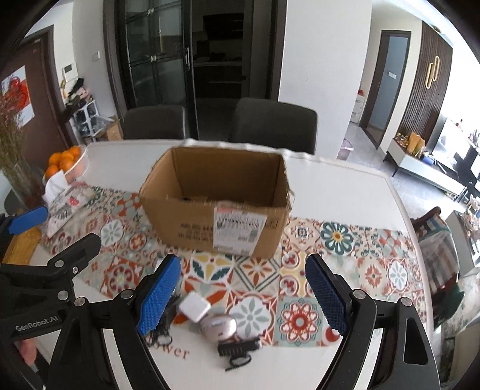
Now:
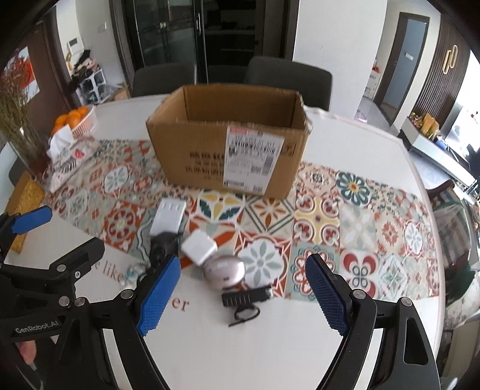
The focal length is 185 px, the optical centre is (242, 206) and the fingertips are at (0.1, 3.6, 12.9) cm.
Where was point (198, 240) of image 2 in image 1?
[194, 301]
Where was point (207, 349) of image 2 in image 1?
[207, 389]
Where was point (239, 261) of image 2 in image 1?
[231, 319]
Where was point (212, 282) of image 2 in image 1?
[209, 337]
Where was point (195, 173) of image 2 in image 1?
[186, 239]
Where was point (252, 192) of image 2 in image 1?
[240, 254]
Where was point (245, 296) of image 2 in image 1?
[238, 348]
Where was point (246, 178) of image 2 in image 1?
[234, 244]
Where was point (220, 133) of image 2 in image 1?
[208, 211]
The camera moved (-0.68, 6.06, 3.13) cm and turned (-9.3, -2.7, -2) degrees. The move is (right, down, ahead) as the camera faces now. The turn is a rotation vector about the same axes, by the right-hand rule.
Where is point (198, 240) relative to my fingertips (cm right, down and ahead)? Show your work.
Match in image 1: (194, 301)
Lens distortion: too large to triangulate
Depth ≈ 27.4 cm
Right of the camera ≈ -6.7 cm
Down from the camera ≈ 5.2 cm
Offset = (right, down, depth) - fingertips = (-6.7, 5.2, 27.4) - (0.1, 3.6, 12.9) = (-6.8, 1.6, 14.5) cm
Would closing now pinch that exact spot? no
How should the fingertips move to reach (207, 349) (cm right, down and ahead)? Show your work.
Match in image 1: (207, 389)
Lens distortion: too large to triangulate
Depth ≈ 21.2 cm
Right of the camera ≈ -5.3 cm
Down from the camera ≈ 21.2 cm
Offset = (right, down, depth) - fingertips = (-5.3, 21.2, 21.2) - (0.1, 3.6, 12.9) = (-5.4, 17.6, 8.3) cm
Would closing now pinch that exact spot? no
